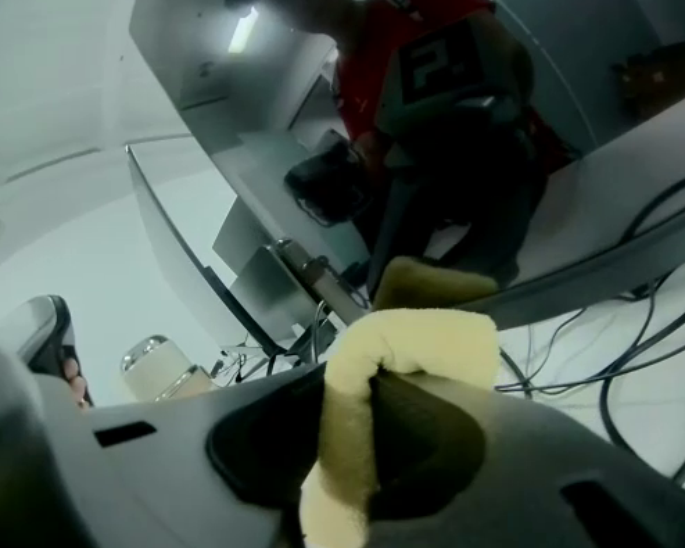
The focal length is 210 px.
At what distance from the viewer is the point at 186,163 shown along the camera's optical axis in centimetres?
210.7

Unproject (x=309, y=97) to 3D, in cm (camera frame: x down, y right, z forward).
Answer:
(-288.0, -55.9, 276.0)

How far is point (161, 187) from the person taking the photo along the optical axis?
1.83 metres

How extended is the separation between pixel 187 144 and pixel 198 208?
1.11 meters

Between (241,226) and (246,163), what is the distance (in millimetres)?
2599

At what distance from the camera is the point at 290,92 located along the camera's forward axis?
2.67 meters

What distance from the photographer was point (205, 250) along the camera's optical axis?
78.41 inches

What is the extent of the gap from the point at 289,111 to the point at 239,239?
11.768 feet

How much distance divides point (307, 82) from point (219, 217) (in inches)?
101.46

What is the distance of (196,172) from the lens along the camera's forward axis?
2159mm

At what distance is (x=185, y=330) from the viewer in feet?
5.38

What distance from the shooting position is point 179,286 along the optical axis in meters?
1.72

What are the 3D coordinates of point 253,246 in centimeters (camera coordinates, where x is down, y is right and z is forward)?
(-10.7, -35.5, 78.8)

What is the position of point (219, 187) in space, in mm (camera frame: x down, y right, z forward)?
(-1071, -1570, 2319)

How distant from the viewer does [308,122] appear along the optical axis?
309.3 cm

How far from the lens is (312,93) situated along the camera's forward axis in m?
2.69
